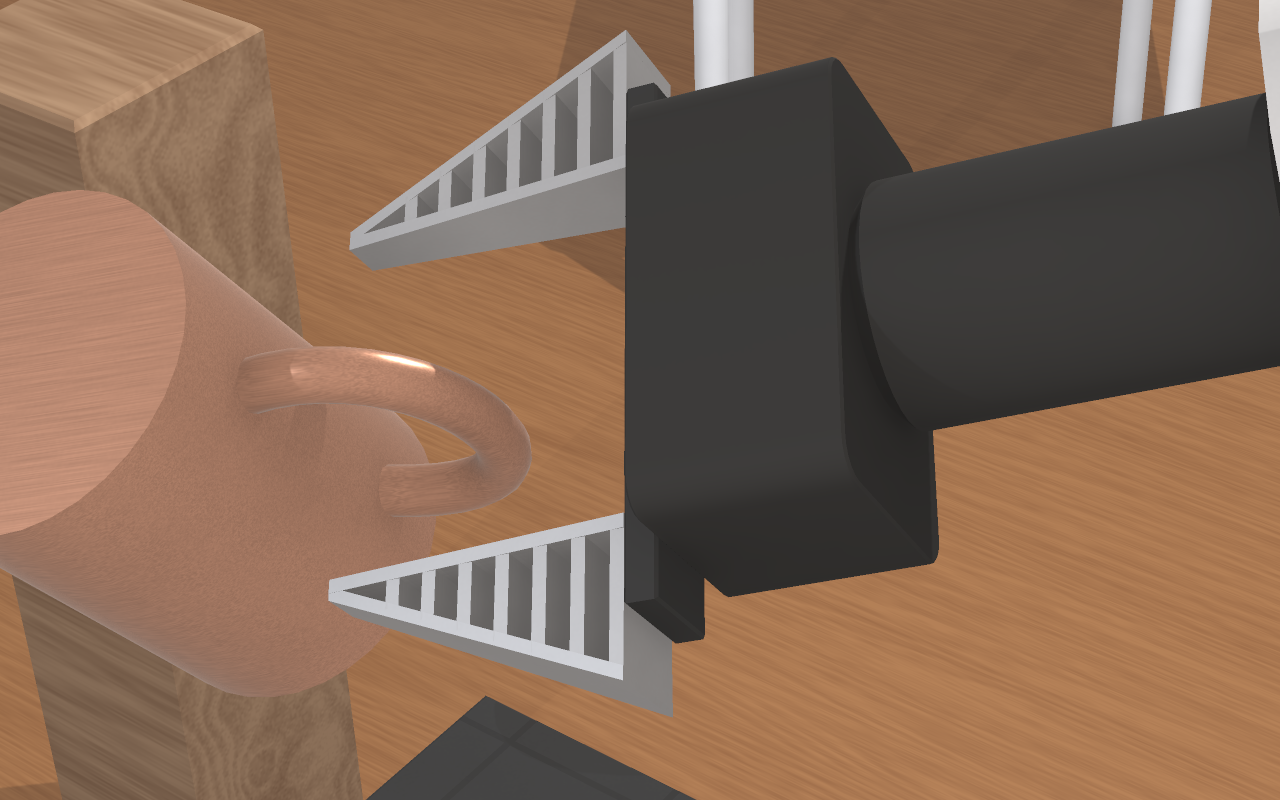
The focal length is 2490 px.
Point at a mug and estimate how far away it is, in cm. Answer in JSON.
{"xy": [211, 451], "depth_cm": 42.5}
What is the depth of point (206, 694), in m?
1.49
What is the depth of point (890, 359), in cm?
39.3
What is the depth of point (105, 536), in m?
0.42
